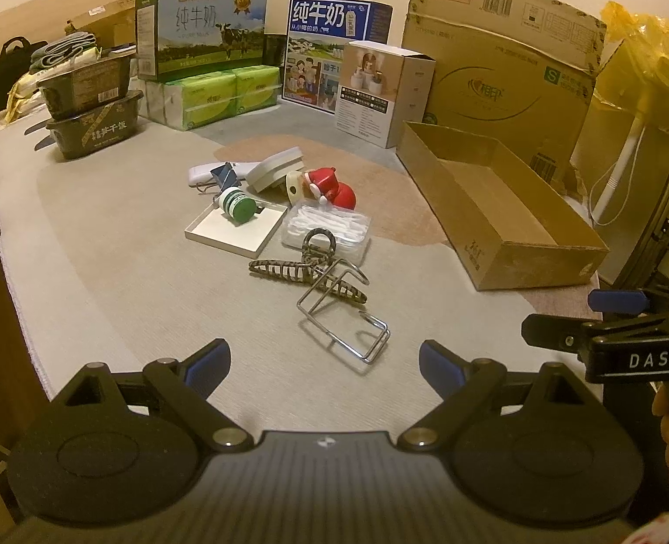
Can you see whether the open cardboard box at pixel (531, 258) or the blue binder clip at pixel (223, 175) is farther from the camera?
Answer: the blue binder clip
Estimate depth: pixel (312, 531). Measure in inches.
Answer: 1.5 in
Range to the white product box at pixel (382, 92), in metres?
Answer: 0.508 m
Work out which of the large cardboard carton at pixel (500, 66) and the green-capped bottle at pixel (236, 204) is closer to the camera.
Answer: the green-capped bottle
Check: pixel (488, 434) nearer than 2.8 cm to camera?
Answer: no
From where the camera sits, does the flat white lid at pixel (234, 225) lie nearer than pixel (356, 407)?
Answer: no
